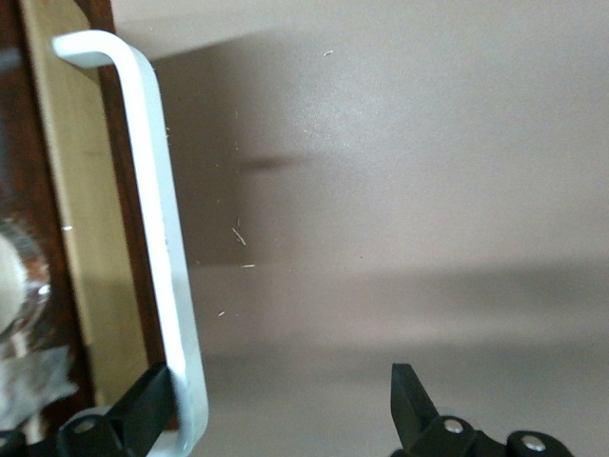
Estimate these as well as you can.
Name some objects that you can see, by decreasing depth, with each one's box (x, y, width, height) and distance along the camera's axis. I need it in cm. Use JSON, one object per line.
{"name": "white handle", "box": [52, 30, 156, 426], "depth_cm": 14.2}
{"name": "brown wooden drawer", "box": [0, 0, 164, 439], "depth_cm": 13.2}

